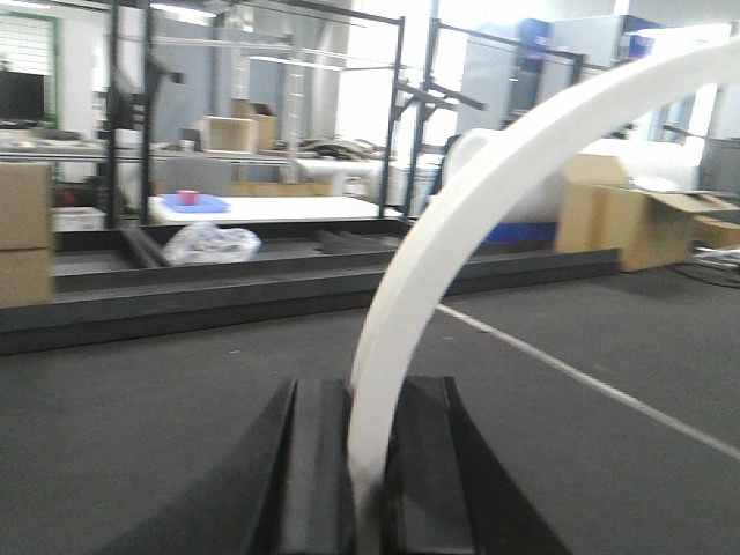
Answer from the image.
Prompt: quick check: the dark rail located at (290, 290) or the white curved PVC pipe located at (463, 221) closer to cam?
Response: Looks like the white curved PVC pipe.

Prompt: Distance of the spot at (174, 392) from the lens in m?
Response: About 0.802 m.

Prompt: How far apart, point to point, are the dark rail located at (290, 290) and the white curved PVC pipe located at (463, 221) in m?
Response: They're about 0.969 m apart.

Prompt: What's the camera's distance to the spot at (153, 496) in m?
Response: Roughly 0.597 m from the viewpoint.

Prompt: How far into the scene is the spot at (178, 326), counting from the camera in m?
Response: I'd estimate 0.977 m.

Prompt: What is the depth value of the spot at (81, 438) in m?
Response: About 0.684 m from the camera.

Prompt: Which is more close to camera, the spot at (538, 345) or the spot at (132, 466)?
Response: The spot at (132, 466) is closer to the camera.

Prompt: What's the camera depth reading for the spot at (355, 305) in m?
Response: Looks like 1.189 m.

